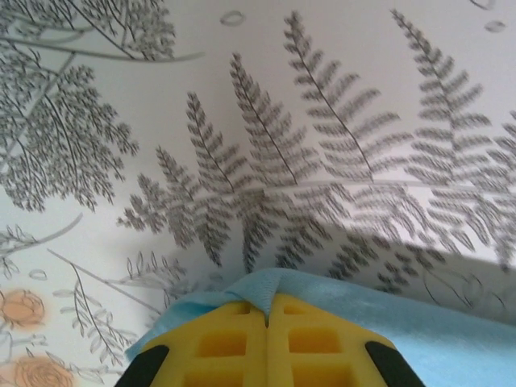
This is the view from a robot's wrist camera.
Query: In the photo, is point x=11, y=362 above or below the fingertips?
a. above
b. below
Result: b
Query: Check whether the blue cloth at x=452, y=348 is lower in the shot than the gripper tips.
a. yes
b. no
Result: a
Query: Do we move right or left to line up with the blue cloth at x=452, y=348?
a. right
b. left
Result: a
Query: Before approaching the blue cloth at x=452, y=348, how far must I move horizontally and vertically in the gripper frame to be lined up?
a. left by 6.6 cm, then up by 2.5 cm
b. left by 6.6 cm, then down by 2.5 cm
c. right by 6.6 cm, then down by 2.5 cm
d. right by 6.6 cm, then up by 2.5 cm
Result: c
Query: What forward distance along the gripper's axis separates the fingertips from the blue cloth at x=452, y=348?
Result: 0.5 cm.
